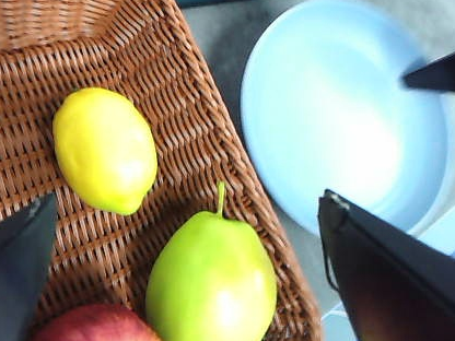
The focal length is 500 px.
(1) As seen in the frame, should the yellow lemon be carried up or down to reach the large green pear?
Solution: down
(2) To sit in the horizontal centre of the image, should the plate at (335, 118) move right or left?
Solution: left
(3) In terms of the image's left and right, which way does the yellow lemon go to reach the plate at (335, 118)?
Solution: right
